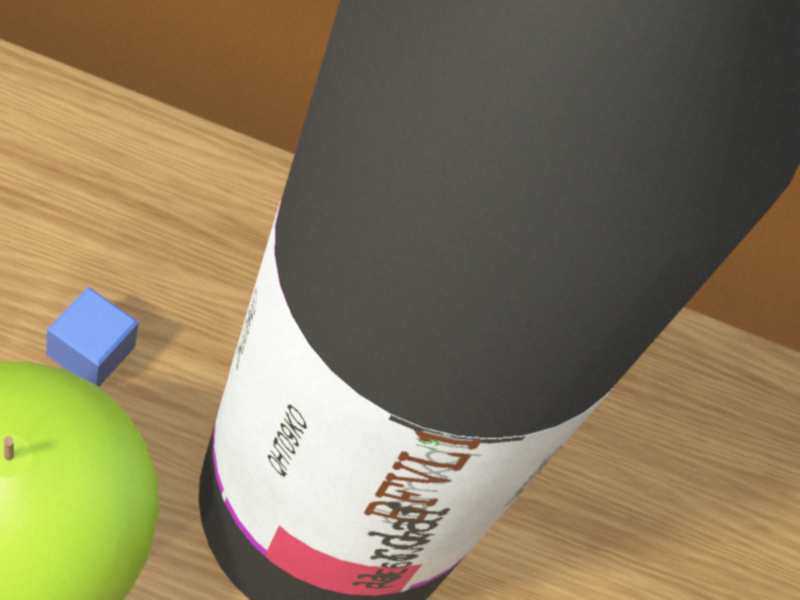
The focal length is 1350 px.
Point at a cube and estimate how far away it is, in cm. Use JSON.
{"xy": [91, 337], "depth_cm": 42.5}
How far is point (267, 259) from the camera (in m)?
0.308
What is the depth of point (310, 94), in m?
1.413
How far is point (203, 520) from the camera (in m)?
0.422
